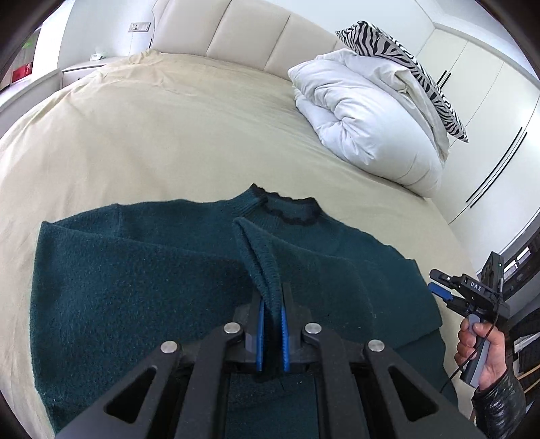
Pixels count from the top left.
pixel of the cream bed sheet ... column 169, row 135
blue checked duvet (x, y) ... no blue checked duvet in view
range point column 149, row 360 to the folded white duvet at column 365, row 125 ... 0.527 m
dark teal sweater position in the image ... column 135, row 287
